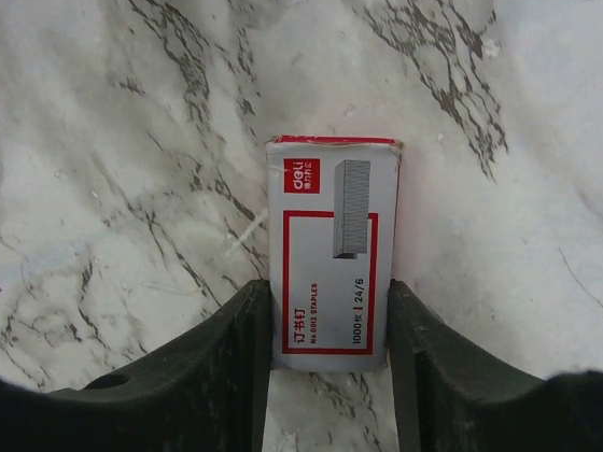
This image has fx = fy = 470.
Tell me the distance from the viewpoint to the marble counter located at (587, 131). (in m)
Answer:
0.135 meters.
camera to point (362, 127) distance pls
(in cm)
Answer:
14.3 centimeters.
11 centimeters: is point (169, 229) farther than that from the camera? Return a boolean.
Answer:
True
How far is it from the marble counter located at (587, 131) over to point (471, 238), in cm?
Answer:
4.8 centimeters.
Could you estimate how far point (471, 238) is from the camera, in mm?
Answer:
145 millimeters.
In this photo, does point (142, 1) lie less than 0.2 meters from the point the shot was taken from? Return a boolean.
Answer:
True
